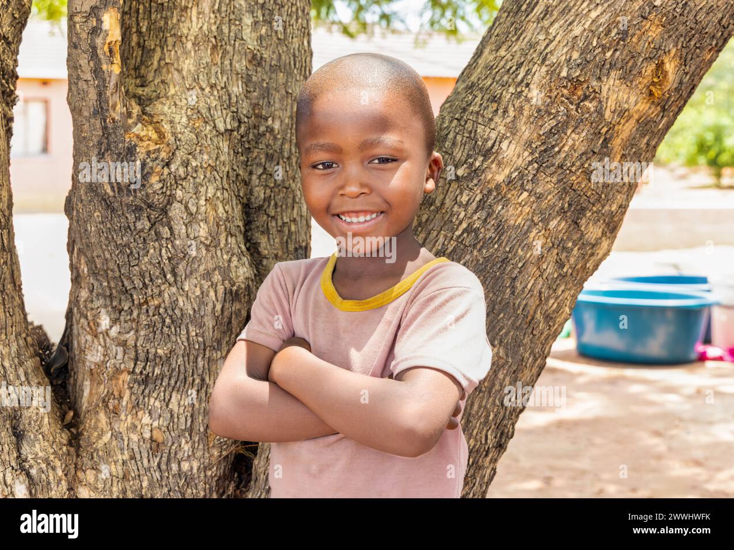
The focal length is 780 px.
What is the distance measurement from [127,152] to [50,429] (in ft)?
2.56

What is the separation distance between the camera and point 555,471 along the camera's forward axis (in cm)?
513

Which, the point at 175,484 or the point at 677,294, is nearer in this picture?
the point at 175,484

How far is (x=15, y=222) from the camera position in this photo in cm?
1474

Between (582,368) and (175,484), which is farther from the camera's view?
(582,368)

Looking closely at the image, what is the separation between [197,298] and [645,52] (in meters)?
1.37

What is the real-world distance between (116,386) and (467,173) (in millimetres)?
1125

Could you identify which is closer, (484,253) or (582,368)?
(484,253)

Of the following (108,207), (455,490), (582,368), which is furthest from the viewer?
(582,368)

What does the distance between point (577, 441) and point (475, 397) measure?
3.82 m

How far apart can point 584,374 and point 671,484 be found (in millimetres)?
2590

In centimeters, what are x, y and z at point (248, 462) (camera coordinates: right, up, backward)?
(-35, -55, -229)

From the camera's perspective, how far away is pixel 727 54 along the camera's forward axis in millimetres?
26261

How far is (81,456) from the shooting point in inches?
85.1

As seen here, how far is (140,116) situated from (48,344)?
833 mm

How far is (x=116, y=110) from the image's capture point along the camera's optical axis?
2.03 metres

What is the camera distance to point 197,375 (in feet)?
7.00

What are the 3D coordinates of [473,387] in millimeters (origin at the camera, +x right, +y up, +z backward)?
(216, -228, -1583)

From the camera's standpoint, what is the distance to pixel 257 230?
236cm

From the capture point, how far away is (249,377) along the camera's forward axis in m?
1.74

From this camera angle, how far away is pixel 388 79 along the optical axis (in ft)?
5.51

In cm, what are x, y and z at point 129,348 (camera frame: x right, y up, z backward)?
(-65, -20, -213)

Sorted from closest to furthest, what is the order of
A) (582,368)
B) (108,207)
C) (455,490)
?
(455,490), (108,207), (582,368)
